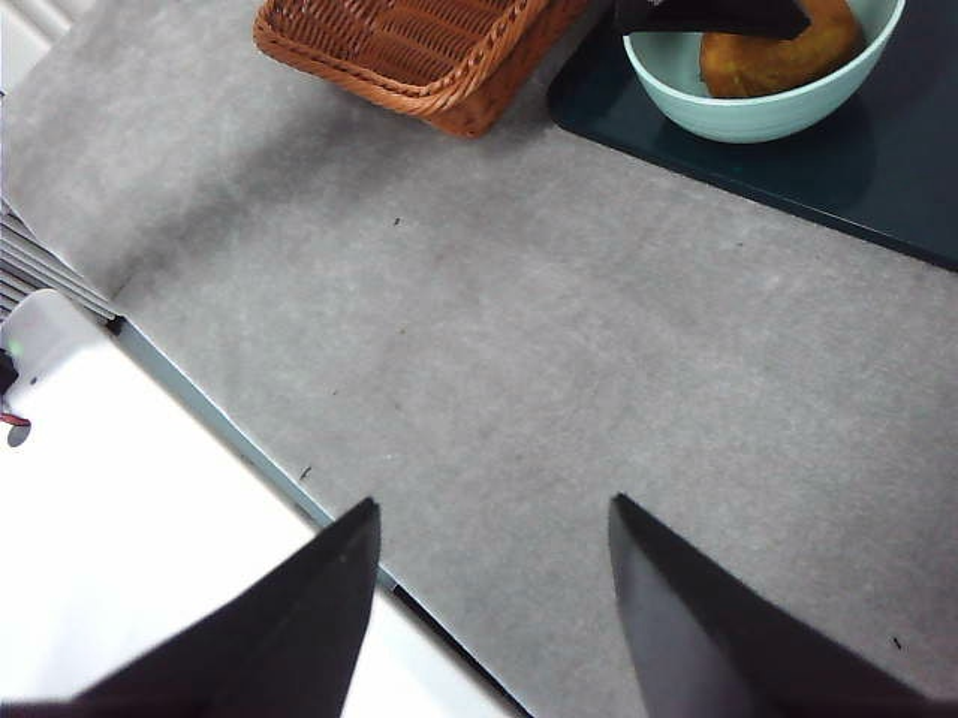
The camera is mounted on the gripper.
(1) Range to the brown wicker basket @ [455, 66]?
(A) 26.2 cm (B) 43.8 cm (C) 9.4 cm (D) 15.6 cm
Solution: B
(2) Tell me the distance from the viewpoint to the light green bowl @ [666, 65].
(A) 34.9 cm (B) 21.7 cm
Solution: A
